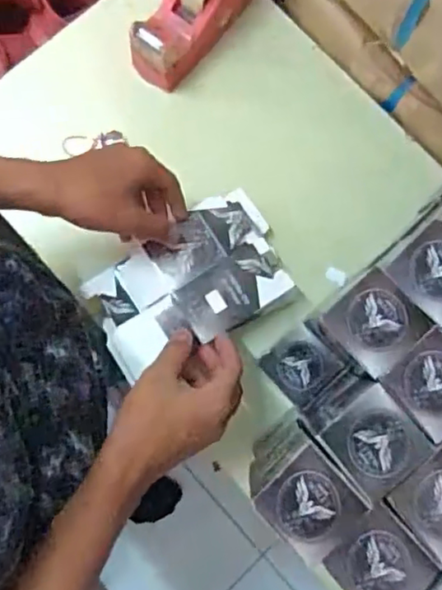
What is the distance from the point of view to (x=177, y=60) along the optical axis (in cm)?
63.5

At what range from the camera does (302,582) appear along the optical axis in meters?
1.358

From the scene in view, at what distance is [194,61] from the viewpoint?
2.148ft

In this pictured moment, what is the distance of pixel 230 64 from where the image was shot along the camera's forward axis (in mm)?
659

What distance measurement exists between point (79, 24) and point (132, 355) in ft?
1.251

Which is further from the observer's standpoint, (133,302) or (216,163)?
(216,163)

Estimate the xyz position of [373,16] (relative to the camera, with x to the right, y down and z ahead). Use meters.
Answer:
(0.147, -0.268, 0.543)

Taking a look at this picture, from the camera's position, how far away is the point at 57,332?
0.491 m

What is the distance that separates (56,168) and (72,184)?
2.3 cm

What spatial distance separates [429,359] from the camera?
430 mm

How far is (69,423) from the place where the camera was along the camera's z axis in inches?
18.54

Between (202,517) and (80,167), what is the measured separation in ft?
3.340

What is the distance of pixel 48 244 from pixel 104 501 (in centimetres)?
31.1

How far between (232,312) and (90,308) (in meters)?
0.142

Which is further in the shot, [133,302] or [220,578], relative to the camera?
[220,578]

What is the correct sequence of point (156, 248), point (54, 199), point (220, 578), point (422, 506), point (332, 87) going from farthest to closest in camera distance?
point (220, 578) → point (332, 87) → point (156, 248) → point (54, 199) → point (422, 506)

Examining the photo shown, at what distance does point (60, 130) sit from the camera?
68.3 centimetres

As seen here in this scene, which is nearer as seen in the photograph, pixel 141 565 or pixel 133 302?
pixel 133 302

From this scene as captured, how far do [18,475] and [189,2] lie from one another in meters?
0.496

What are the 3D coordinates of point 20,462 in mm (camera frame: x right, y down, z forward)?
(-119, 98, 375)

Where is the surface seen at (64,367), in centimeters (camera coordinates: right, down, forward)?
(-12.3, 5.6, 48.3)

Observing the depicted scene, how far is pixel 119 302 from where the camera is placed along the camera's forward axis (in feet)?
1.964

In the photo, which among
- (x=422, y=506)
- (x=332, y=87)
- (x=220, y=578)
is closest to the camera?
(x=422, y=506)
